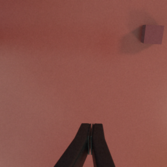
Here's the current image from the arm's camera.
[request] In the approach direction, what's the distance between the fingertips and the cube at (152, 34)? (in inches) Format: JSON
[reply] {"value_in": 7.2}
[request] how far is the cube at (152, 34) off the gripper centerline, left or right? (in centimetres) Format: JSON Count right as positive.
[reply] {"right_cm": 8.7}
